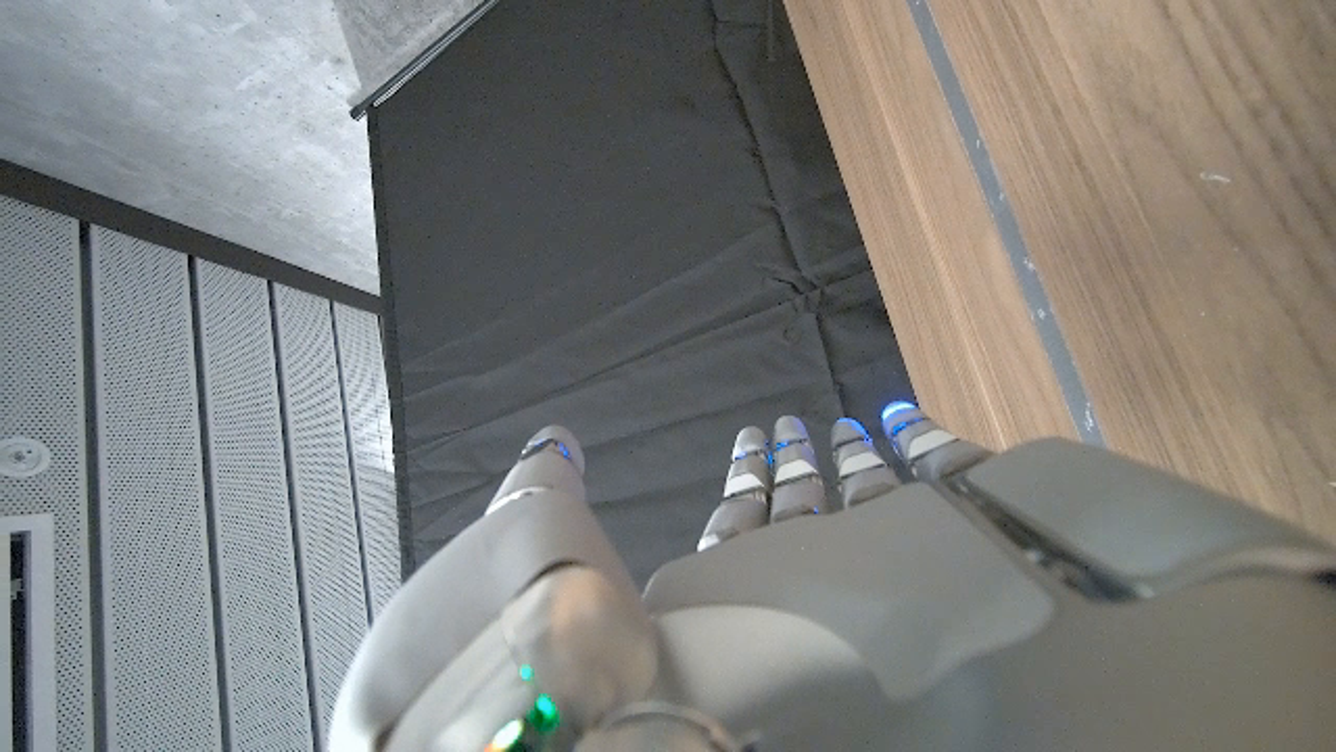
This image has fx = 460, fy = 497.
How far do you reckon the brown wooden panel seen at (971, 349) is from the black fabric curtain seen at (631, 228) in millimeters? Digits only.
541
